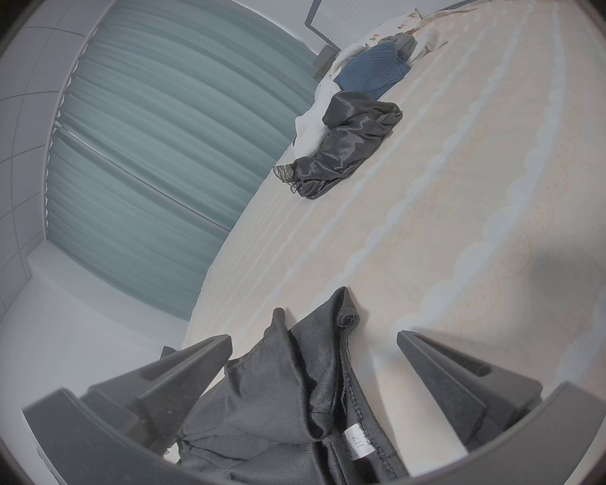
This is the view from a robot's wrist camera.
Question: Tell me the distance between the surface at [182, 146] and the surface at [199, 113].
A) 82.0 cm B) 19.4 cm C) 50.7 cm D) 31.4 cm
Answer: D

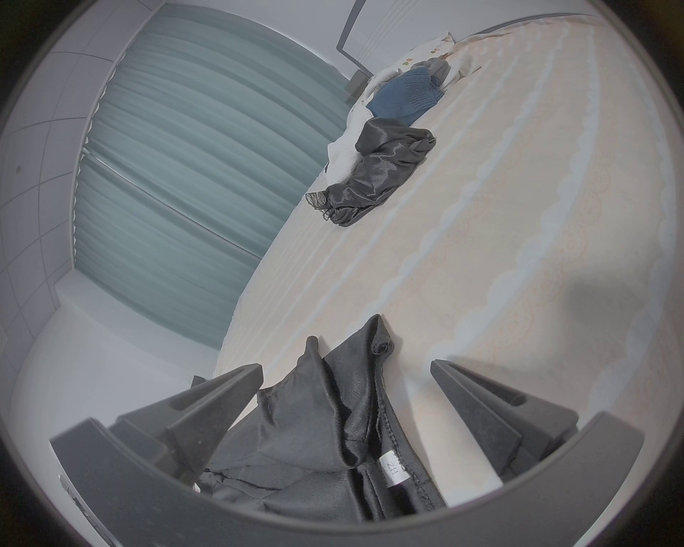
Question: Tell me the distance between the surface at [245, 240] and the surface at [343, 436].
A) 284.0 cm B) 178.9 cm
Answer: B

